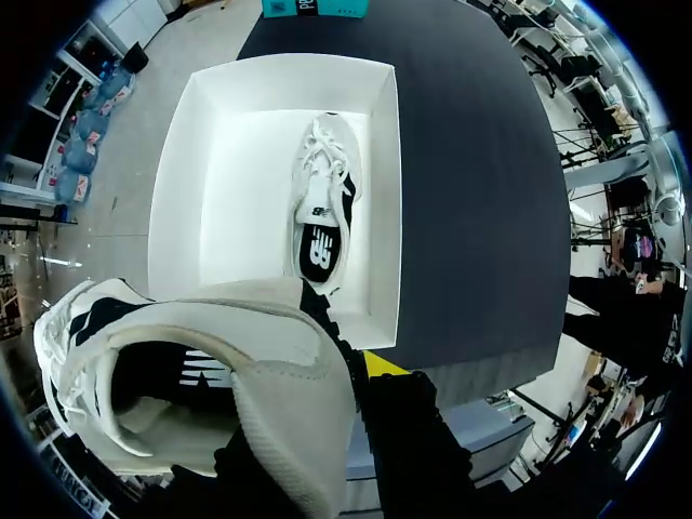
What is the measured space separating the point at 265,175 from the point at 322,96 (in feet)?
0.567

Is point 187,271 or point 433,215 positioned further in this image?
point 433,215

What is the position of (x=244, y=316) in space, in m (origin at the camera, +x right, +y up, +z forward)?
(-0.037, -0.019, 0.078)

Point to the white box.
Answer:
(384, 194)

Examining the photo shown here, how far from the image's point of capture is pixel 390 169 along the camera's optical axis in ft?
0.867

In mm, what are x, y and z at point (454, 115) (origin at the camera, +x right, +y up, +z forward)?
(249, 338, 388)

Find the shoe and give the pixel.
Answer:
(194, 367)

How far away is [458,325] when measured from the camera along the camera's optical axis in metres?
0.405

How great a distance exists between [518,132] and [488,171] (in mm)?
232

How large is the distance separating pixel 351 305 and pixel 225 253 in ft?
0.759

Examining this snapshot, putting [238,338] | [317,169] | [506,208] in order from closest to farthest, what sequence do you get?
1. [238,338]
2. [317,169]
3. [506,208]

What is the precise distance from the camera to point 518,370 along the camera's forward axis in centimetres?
44.0

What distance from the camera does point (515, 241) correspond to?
0.417m

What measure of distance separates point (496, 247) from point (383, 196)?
0.985 feet

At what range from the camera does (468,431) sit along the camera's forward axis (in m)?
0.540

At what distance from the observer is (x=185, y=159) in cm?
25.7

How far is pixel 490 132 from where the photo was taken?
0.400m

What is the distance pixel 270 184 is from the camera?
35.3 centimetres

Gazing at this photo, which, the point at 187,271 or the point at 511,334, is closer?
the point at 187,271
